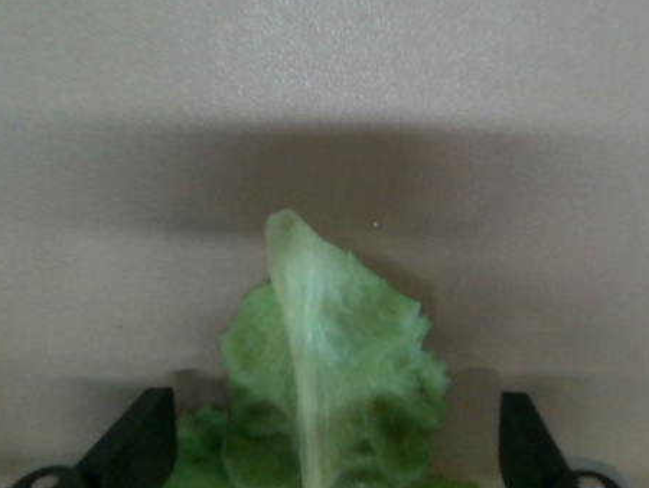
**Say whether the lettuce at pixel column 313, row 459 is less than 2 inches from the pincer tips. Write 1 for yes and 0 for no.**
1

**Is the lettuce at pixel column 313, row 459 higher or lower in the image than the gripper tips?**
lower

